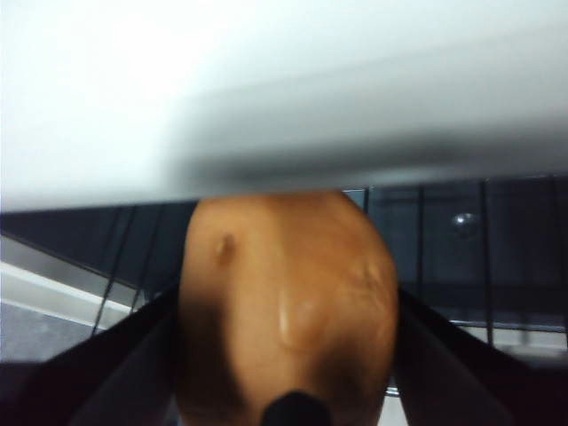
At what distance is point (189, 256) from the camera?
0.315ft

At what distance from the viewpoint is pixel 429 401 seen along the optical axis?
0.10 m

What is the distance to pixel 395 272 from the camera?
100 mm

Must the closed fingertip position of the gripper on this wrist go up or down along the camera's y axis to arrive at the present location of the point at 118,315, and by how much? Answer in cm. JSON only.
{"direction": "down", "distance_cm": 3.2}

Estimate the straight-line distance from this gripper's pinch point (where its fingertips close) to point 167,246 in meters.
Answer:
0.14

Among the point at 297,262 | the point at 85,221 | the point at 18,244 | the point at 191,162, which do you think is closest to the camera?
the point at 191,162

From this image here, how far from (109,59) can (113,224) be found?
0.578 ft

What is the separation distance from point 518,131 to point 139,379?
0.09 meters

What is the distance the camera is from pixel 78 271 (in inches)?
7.78

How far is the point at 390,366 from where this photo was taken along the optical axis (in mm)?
95

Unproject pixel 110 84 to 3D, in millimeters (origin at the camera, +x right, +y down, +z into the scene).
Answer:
(-27, -19, 61)

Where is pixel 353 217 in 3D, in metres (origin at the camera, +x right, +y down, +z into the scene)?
(0.015, 0.001, 0.095)

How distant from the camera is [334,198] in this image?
9.5cm

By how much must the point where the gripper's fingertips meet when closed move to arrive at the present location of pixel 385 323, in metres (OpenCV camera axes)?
(0.022, -0.001, -0.043)

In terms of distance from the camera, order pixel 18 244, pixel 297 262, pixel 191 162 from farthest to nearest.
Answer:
pixel 18 244 → pixel 297 262 → pixel 191 162

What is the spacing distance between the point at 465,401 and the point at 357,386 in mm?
22

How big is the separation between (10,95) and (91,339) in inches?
2.08

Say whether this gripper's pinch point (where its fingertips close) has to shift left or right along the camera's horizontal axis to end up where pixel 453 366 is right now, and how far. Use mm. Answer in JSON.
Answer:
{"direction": "right", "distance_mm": 35}

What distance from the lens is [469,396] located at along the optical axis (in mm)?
80

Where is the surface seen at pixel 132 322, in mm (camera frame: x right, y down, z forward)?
(-38, 27, 97)

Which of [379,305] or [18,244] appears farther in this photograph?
[18,244]

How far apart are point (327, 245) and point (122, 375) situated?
50 mm

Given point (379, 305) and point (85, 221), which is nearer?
point (379, 305)

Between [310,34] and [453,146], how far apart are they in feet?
0.07

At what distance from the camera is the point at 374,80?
0.05m

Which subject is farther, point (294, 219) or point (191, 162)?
point (294, 219)

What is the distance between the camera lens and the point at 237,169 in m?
0.06
